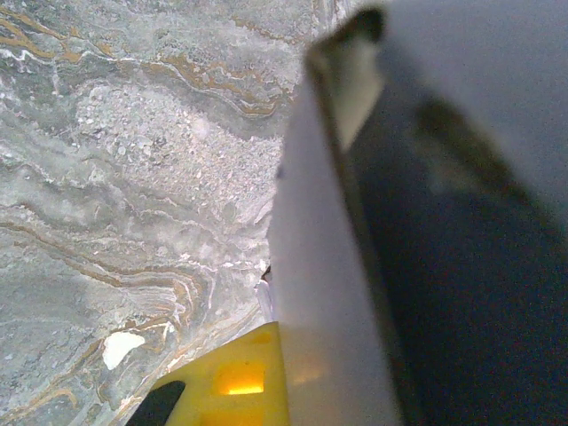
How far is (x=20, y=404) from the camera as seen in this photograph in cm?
15.3

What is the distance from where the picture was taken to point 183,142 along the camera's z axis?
0.639ft

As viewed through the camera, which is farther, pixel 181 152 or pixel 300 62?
pixel 300 62

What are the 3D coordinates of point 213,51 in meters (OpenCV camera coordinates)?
(-0.044, -0.094, 0.202)

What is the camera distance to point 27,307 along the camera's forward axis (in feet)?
0.491

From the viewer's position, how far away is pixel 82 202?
0.161 meters

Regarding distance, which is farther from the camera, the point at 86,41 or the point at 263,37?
the point at 263,37

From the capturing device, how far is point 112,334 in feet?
0.586

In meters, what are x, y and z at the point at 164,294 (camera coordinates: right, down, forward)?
(-0.071, 0.046, 0.198)

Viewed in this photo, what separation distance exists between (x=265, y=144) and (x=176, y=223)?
84 mm

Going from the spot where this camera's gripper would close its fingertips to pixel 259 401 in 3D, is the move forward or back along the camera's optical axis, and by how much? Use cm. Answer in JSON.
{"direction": "back", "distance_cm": 3.5}

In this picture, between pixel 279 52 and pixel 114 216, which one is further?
pixel 279 52

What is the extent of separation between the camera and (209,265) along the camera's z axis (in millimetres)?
219

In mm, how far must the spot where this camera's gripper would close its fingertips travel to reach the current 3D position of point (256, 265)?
158

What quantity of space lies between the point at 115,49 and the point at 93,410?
7.08 inches

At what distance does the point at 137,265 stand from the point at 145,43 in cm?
11.4

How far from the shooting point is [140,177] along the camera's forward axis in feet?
0.589

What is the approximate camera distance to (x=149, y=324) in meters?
0.193

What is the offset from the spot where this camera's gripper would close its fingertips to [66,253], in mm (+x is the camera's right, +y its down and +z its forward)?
(-103, -17, 66)

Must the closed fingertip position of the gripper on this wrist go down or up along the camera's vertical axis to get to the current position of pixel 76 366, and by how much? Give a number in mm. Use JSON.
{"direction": "down", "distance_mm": 39}

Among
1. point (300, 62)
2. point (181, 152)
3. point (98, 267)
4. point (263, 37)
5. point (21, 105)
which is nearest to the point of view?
point (21, 105)

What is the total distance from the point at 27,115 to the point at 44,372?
0.375 feet

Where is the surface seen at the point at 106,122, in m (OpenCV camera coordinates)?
(-0.087, -0.043, 0.164)

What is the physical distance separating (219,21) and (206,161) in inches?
3.21

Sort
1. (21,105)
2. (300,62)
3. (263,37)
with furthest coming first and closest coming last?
1. (300,62)
2. (263,37)
3. (21,105)

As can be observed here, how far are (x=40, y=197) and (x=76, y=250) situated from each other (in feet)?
0.094

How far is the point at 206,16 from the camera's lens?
195mm
